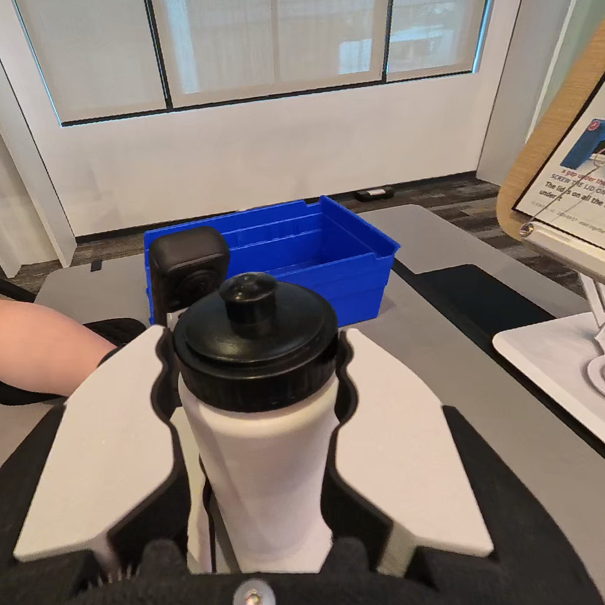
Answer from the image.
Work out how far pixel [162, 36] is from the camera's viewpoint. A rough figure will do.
2.4 m
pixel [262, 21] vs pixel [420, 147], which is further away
Pixel [420, 147]
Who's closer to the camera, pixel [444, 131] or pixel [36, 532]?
Pixel [36, 532]
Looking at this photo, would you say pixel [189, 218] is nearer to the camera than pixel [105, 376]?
No
